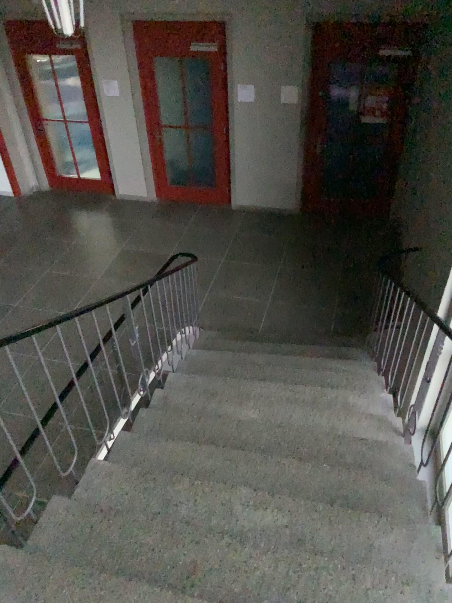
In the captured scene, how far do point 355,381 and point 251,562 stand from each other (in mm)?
2146

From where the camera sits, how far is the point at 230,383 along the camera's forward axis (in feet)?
11.9

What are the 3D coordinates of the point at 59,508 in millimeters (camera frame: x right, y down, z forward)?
(-692, 890, 2076)

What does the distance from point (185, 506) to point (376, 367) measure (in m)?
2.38

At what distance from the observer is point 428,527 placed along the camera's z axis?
2.19 m

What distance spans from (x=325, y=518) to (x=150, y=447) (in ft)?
3.22

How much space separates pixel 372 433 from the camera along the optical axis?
9.75 feet

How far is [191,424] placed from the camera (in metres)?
2.97

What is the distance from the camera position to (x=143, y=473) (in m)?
2.41

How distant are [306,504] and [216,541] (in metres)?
0.48

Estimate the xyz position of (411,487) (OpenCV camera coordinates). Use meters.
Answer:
(0.92, 0.94, 2.44)

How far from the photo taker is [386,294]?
427cm

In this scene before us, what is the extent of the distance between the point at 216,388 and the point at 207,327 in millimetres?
1387

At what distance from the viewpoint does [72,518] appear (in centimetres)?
202

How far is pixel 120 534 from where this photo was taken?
6.47 ft

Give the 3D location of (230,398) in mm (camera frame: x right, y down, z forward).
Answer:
(39, 699, 3385)

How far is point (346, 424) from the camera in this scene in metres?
3.08
